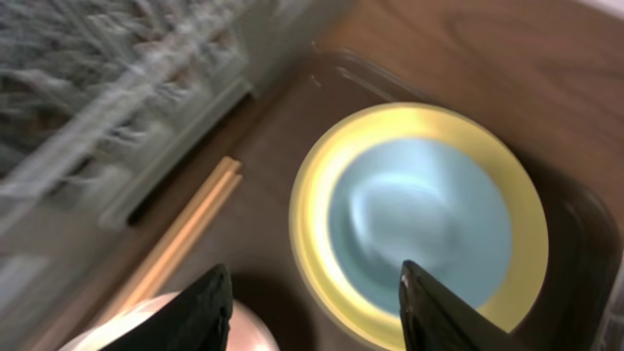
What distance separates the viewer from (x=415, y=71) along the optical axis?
308 millimetres

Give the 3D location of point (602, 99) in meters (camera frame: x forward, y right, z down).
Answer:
(0.297, 0.278, -0.070)

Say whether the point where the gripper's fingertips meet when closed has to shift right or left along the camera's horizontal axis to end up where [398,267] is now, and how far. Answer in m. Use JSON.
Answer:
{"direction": "right", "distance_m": 0.068}

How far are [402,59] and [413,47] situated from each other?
0.067 feet

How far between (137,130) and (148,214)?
8.1cm

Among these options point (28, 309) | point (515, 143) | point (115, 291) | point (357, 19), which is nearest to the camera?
point (28, 309)

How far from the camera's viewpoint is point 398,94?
0.29m

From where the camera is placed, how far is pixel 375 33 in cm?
32.3

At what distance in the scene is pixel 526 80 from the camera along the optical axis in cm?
30.4

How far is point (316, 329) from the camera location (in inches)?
9.05

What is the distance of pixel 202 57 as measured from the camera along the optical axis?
0.20m

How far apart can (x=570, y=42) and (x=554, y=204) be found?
7.10 inches

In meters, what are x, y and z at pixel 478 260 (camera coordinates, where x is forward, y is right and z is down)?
(0.236, 0.127, 0.065)

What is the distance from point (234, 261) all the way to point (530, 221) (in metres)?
0.23

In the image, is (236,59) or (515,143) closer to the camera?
(236,59)

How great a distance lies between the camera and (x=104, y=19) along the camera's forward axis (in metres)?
0.22

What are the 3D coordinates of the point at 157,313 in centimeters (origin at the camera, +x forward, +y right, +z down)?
(6.7, -3.2, 3.0)

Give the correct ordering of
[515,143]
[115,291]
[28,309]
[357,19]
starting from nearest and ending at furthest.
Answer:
[28,309] → [115,291] → [515,143] → [357,19]

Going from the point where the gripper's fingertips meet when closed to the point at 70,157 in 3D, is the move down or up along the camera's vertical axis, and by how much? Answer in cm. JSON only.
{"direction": "up", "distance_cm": 4.4}

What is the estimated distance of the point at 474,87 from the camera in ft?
0.99

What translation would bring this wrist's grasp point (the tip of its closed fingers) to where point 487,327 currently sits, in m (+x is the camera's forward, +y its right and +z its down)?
(-0.039, 0.032, -0.007)

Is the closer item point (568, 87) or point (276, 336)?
point (276, 336)

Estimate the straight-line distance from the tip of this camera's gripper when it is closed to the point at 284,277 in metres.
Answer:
0.15

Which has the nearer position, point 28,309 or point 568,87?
point 28,309

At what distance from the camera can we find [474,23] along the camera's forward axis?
1.071 ft

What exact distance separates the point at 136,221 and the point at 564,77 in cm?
40.8

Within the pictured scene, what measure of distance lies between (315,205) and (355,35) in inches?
7.39
